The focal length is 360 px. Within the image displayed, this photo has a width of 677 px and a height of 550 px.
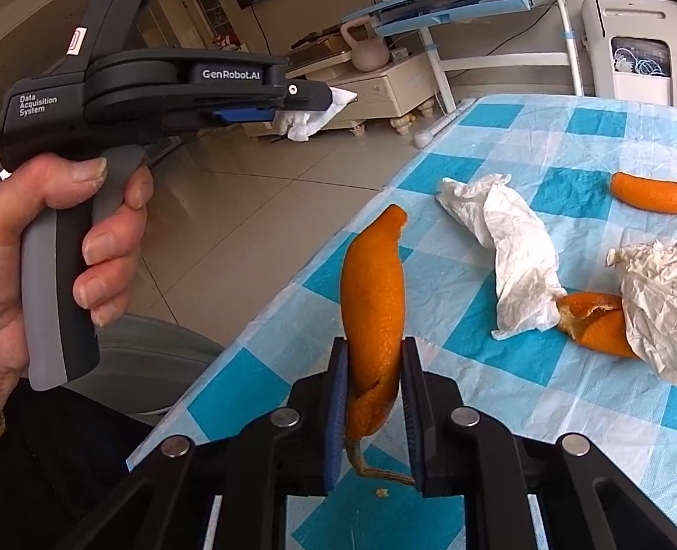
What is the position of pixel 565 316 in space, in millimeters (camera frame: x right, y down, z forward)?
(100, 19, 135)

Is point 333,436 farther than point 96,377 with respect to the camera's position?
No

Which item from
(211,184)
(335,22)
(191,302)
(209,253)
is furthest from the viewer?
(211,184)

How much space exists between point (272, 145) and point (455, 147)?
85.17 inches

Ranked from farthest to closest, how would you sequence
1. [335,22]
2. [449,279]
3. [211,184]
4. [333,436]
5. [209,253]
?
[211,184] > [335,22] > [209,253] > [449,279] > [333,436]

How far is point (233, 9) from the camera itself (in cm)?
216.1

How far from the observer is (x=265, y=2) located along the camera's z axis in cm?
188.2

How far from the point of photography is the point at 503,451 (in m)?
0.060

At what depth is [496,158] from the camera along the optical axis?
261 mm

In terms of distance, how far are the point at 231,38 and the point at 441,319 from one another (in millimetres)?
3141

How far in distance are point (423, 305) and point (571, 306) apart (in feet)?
0.267

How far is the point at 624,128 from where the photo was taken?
0.213 m

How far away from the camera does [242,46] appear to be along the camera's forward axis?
2404 mm

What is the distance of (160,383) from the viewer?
0.496 metres

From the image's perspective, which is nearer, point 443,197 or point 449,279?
point 449,279

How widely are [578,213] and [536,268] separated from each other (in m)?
0.069

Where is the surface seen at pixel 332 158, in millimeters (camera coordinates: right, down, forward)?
(-33, -542, 1617)

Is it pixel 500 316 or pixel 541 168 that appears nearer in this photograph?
pixel 500 316

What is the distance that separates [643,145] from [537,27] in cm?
124.0

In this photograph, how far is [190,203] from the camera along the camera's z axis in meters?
2.155

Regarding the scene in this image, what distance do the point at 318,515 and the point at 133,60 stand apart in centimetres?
18.9

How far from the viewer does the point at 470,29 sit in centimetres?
118.4

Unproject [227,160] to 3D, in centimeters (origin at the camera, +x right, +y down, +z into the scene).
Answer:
(-86.2, -86.0, 254.9)
